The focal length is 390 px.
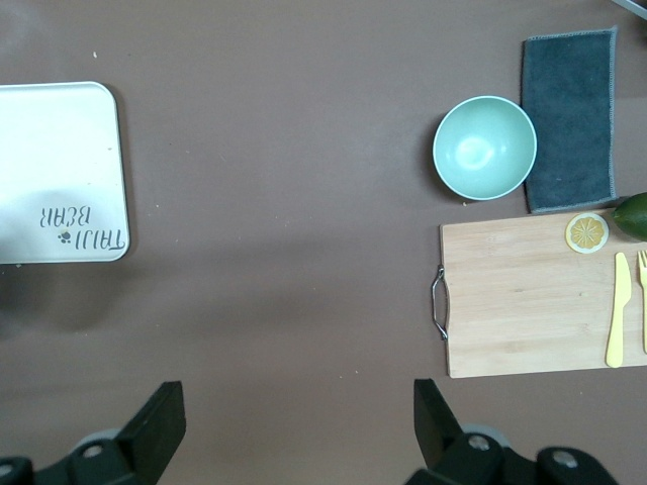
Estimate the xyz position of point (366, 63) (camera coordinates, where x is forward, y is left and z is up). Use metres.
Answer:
(0.550, -0.057, 0.256)

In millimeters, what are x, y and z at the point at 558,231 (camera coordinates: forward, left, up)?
(557, -334, 18)

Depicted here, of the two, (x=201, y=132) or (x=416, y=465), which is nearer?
(x=201, y=132)

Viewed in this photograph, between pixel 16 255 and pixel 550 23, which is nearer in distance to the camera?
pixel 550 23

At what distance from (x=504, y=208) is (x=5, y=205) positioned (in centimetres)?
76.2

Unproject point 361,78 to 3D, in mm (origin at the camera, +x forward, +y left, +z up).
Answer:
(553, -51, 235)

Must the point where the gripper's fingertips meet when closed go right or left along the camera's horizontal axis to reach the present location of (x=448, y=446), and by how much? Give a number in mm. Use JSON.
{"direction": "right", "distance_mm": 45}

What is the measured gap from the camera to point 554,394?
597 millimetres

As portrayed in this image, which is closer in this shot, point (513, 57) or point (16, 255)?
point (513, 57)

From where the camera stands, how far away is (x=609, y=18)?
529 mm

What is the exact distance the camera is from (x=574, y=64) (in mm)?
532

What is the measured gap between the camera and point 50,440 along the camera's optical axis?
65.6 cm

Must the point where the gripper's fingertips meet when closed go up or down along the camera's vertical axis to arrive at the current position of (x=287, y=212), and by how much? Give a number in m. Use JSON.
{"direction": "up", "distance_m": 0.107}

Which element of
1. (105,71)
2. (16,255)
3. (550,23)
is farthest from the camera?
(16,255)

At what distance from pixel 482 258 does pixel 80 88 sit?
64.1 centimetres

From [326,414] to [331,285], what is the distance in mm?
212

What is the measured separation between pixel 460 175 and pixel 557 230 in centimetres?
16.2

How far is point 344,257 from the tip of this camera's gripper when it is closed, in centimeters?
42.8

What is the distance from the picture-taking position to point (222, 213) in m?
0.589

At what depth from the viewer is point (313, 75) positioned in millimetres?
556

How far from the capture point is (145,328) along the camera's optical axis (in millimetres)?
621

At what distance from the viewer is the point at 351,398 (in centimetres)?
61.7

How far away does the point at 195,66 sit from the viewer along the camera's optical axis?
56.2 centimetres

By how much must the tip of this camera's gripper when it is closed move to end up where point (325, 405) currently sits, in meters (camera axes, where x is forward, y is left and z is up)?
(0.457, -0.010, -0.198)

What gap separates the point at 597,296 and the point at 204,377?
61.1cm

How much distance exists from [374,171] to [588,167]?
0.303 meters

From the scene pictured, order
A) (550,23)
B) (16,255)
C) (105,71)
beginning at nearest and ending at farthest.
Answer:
(550,23) → (105,71) → (16,255)
